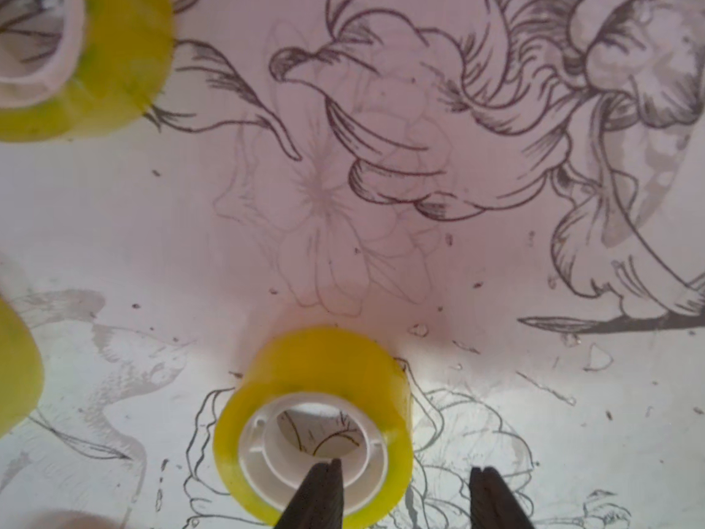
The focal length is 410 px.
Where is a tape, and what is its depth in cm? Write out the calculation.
Location: (323, 370)
Edges: (220, 416), (411, 438)
Apparent span = sqrt((411 - 220)^2 + (438 - 416)^2) = 192 px
Physical span: about 4.4 cm
Distance from the camera = focal length * physical span / apparent span = 410 * 4.4 / 192 = 9.4 cm
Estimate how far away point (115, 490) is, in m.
0.125
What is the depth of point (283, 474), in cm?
10.6
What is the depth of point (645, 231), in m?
0.098
